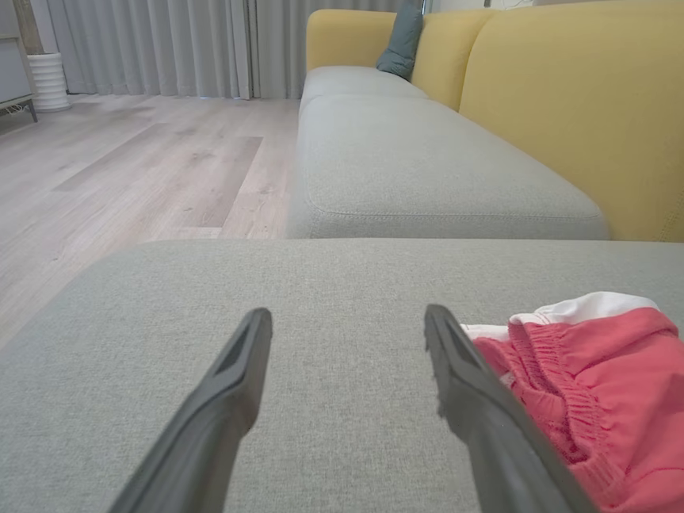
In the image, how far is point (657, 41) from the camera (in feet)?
2.143

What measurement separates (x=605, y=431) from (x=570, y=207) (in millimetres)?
578

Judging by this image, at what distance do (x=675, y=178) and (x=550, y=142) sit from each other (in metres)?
0.358

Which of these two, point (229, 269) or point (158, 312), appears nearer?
point (158, 312)

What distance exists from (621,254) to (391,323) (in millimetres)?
321

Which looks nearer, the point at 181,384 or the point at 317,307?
the point at 181,384

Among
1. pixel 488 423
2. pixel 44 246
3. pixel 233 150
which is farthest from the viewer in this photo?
pixel 233 150

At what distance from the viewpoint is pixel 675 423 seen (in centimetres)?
19.0

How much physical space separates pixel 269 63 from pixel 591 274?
3.641 m

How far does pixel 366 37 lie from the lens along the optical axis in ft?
8.394

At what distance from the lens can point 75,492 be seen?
194mm

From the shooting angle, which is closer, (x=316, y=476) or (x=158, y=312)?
(x=316, y=476)

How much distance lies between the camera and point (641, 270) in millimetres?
400

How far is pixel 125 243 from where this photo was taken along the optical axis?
1.179 metres

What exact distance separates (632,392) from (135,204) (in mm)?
1565

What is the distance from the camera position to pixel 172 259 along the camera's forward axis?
1.366 feet

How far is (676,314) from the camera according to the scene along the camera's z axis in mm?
328

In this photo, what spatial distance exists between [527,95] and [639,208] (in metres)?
0.526

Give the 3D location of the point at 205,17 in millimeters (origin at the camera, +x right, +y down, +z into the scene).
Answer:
(-1108, -1947, 3250)

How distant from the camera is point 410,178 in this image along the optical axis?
2.276 ft

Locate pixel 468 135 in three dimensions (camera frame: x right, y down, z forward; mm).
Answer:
(320, -305, 999)

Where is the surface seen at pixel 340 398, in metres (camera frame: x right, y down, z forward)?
(-0.001, 0.093, 0.248)

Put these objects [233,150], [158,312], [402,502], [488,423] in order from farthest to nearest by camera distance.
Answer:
[233,150], [158,312], [402,502], [488,423]
